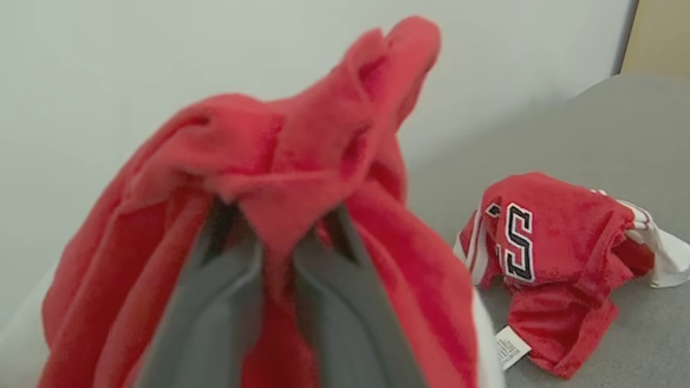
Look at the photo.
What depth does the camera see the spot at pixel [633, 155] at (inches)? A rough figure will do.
33 in.
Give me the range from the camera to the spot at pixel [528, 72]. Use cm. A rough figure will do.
124 cm.
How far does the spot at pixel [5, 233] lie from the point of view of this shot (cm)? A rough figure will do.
49 cm.
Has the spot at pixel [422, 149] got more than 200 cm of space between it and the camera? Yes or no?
No.
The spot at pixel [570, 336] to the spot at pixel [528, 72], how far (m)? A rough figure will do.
0.83 m.
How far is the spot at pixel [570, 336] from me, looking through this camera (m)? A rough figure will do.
0.52 m.
